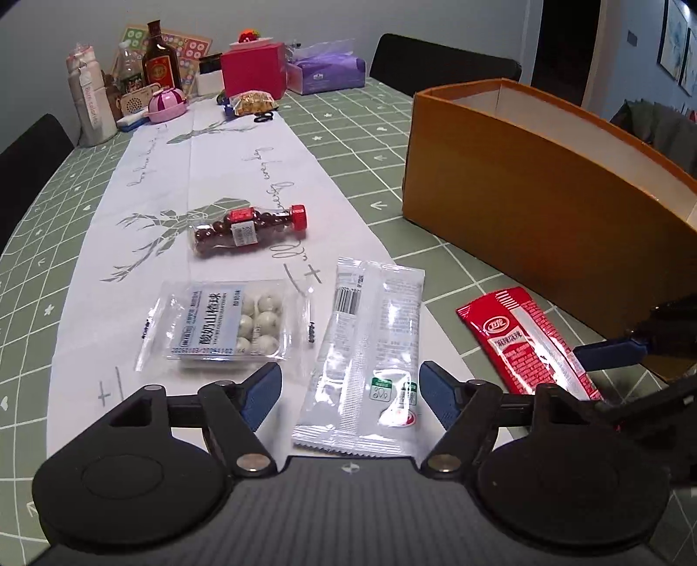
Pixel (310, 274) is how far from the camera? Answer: 0.241 metres
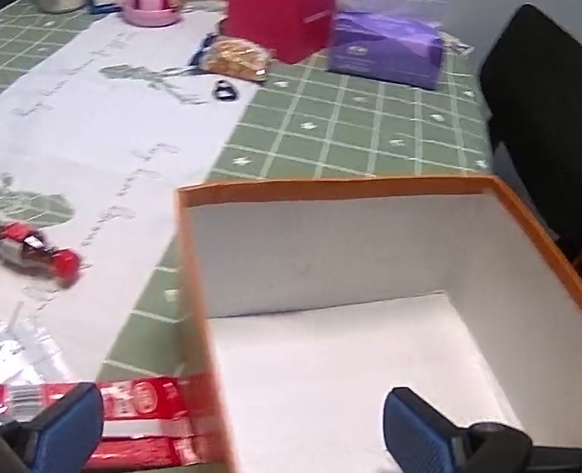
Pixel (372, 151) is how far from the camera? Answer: 0.600 metres
